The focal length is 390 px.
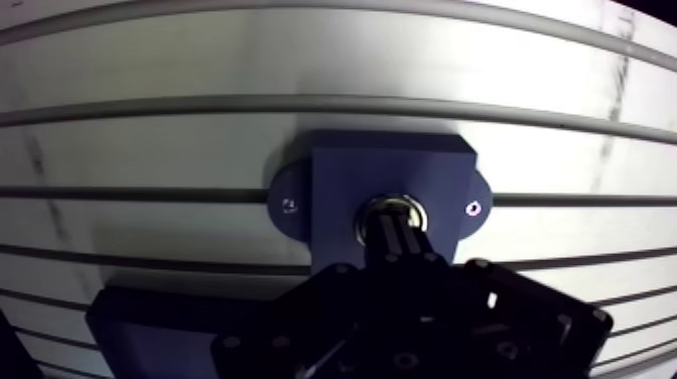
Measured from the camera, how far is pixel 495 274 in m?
0.123

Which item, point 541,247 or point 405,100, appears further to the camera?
point 541,247

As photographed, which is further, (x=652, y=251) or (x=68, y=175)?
(x=652, y=251)

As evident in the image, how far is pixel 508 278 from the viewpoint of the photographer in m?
0.120

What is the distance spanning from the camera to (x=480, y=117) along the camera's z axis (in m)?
0.185

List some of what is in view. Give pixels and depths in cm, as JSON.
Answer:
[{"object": "bearing", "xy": [411, 209], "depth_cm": 17.5}, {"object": "dark blue housing", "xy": [388, 171], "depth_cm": 17.1}]

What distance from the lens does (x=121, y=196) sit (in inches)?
8.02

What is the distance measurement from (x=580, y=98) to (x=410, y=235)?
0.129m

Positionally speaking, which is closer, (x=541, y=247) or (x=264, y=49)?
(x=264, y=49)

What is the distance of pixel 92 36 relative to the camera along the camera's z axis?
15.6cm

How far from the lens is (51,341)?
10.63 inches

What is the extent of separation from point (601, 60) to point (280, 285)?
0.232m

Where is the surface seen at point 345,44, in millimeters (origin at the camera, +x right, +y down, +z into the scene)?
(10, -67, 164)

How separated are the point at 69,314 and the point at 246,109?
22.7 cm

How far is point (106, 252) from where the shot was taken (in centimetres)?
21.8

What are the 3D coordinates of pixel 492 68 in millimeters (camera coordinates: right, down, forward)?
(82, -61, 169)

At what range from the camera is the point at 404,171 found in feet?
0.562

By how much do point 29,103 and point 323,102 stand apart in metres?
0.168
